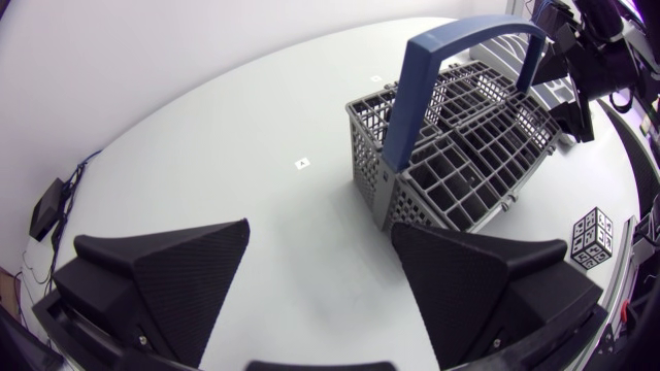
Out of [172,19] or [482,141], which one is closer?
[482,141]

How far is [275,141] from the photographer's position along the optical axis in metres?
0.352

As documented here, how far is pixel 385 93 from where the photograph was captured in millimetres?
209

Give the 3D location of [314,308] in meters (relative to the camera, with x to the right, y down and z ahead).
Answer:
(-0.006, 0.144, 0.209)

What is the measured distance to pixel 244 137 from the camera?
0.367 meters

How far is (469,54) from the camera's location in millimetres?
447

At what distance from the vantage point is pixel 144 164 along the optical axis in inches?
14.61

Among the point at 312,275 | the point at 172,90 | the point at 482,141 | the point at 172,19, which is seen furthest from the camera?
the point at 172,90

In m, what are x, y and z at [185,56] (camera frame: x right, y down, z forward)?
(-0.325, -0.270, 0.447)

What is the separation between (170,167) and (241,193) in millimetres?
169

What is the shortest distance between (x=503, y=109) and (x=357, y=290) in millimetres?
239

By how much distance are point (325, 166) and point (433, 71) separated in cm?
22.1

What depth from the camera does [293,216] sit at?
10.83 inches

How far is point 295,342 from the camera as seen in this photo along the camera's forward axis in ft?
0.619

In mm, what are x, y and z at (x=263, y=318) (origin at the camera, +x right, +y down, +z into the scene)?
(-60, 160, 206)

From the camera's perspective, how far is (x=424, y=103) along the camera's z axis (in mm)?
120

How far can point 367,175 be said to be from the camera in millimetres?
236

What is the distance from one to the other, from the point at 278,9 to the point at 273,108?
0.300m

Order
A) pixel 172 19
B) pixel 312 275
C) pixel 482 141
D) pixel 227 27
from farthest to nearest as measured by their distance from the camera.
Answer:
pixel 227 27
pixel 172 19
pixel 312 275
pixel 482 141

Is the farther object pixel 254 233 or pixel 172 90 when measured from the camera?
pixel 172 90

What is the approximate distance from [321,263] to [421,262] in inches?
6.97

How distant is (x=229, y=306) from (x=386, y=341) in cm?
17.2

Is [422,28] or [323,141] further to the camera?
[422,28]
